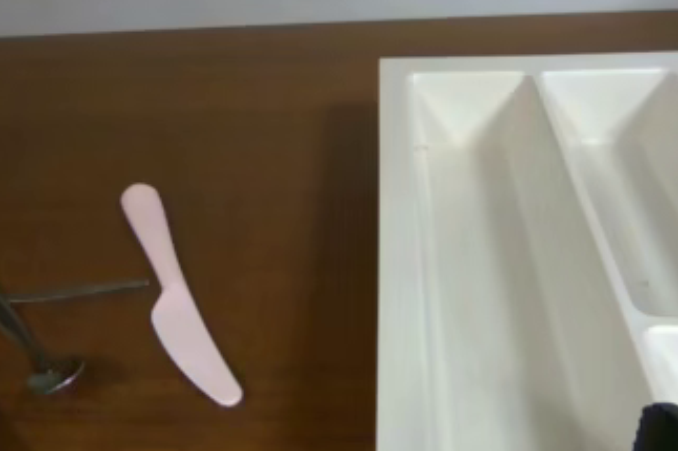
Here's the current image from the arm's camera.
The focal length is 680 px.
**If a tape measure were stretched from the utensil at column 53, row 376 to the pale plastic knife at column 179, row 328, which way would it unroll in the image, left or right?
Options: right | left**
right

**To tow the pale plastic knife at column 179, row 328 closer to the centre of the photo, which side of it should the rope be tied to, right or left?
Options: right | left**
right

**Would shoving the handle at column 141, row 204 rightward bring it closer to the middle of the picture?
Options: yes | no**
yes

